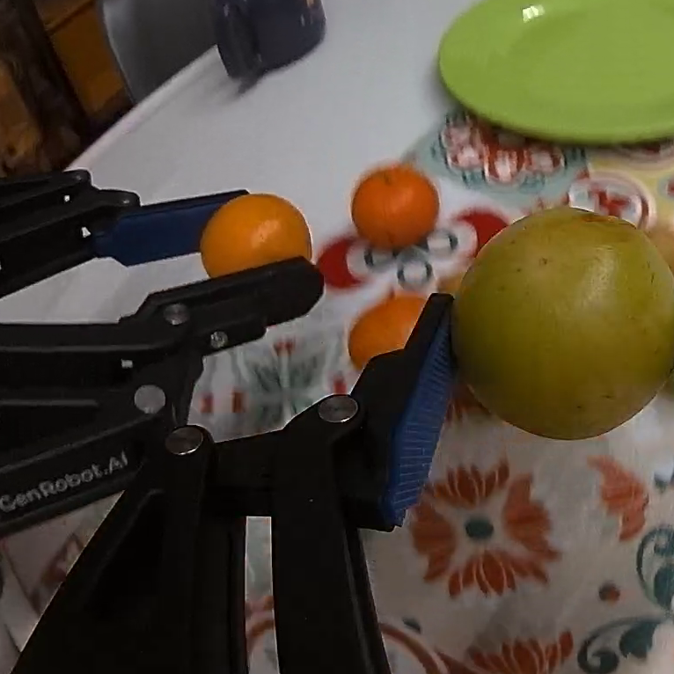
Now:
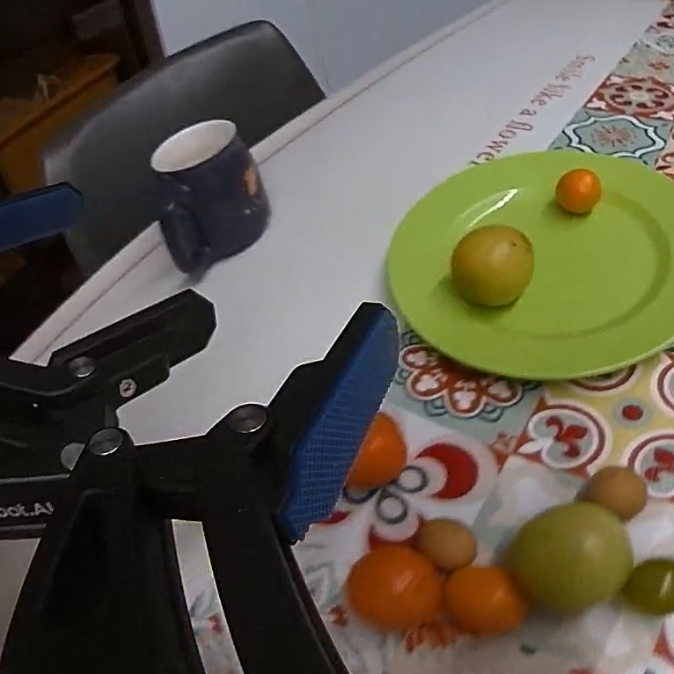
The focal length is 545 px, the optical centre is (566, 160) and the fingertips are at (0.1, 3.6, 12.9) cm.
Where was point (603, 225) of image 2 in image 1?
[655, 25]
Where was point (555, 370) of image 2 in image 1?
[599, 133]
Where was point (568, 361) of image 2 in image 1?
[613, 127]
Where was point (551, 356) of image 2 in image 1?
[595, 122]
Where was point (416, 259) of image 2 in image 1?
[467, 49]
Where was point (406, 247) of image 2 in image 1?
[458, 40]
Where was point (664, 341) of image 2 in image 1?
out of view
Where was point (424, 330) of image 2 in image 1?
[468, 98]
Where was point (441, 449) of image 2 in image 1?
[475, 215]
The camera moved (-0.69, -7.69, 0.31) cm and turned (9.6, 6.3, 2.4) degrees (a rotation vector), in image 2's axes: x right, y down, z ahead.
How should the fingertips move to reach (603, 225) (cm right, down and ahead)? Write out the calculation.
Same point in image 1: (655, 25)
Lens distortion: small
With the camera's turn undone = (655, 25) rotated by (-9.6, -6.3, -2.4) degrees = (589, 118)
Disparity in y = 118 - 225 = -107 px
Pixels from centre = 118 - 160 = -42 px
Depth = (focal length * move down - pixels from centre * move ahead) / disparity = (545 * (-7.69) - (-42) * 0.31) / (-107) = (-4191.05 - (-13.02)) / (-107) = -4178.03 / (-107) = 39.0 cm
Right of the camera = (x - centre x) * depth / focal length = (603 - 566) * 39.0 / 545 = 2.6 cm
Down from the camera = (y - centre y) * depth / focal length = (225 - 160) * 39.0 / 545 = 4.7 cm
From the fingertips = (right, down, depth) - fingertips = (2.6, 4.7, 39.0) - (0.1, 3.6, 12.9) = (2.5, 1.1, 26.1) cm
If I closed now, would that point be between the fingertips? no
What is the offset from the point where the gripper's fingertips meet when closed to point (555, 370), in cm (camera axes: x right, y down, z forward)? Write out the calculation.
Same point in image 1: (599, 133)
Lens distortion: too large to triangulate
Depth by eye: about 26.8 cm
Right of the camera: about -0.6 cm
Down from the camera: about 10.9 cm
From the fingertips = (right, down, depth) - fingertips = (-0.6, 10.9, 26.8) - (0.1, 3.6, 12.9) = (-0.7, 7.3, 13.9) cm
If I closed now, would that point be between the fingertips? no
